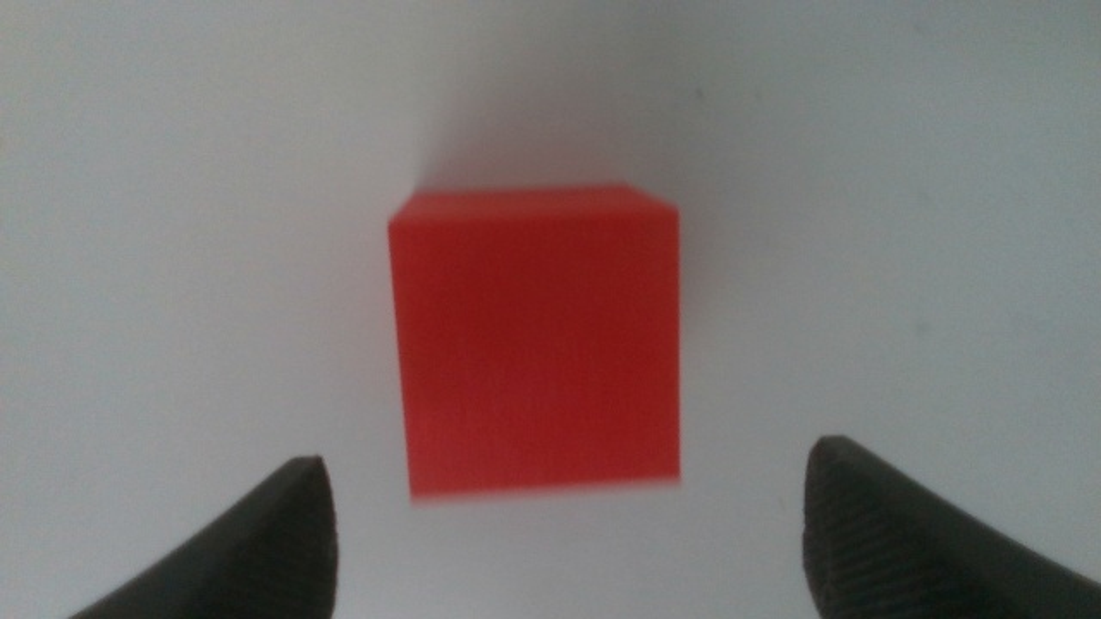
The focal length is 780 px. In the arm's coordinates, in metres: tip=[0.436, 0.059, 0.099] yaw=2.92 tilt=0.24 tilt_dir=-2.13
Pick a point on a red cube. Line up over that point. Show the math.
Red cube: pixel (535, 341)
Spot straight below the gripper: (570, 454)
Gap right in the image ≈ -0.005 m
Gap up in the image ≈ 0.021 m
Image right, in the arm's axes = (cos(yaw), sin(yaw)) = (cos(2.92), sin(2.92)) = (-0.976, 0.220)
Image up, in the arm's axes = (-sin(yaw), cos(yaw)) = (-0.220, -0.976)
Move = gap right × image right + gap up × image up = -0.005 × (-0.976, 0.220) + 0.021 × (-0.220, -0.976) = (0.000, -0.022) m
Target = tip + move = (0.436, 0.059) + (0.000, -0.022) = (0.436, 0.037) m
Distance to move = √(0.000² + (-0.022)²) = 0.022 m
Already lined up (within 0.02 m)? 0.022 ≥ 0.02, so no
